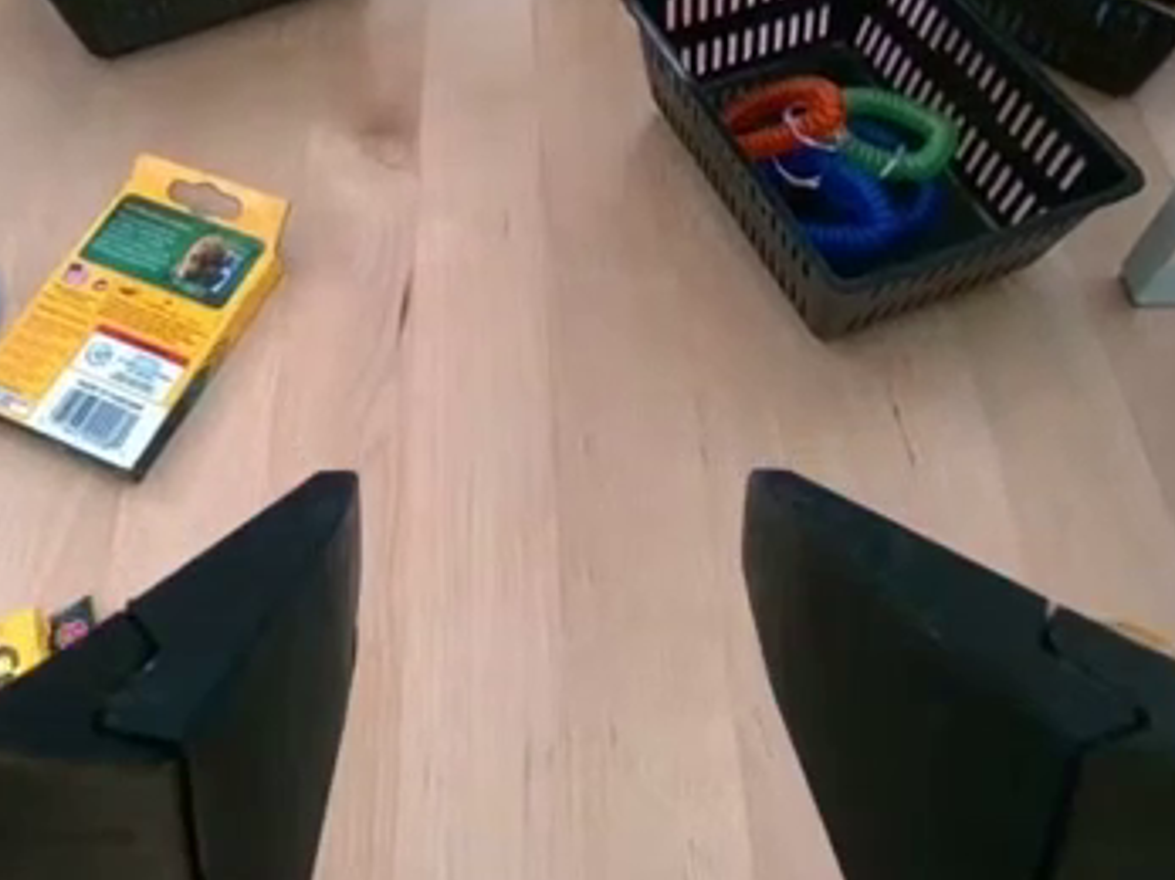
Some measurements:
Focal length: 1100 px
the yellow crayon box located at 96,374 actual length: 112 mm.
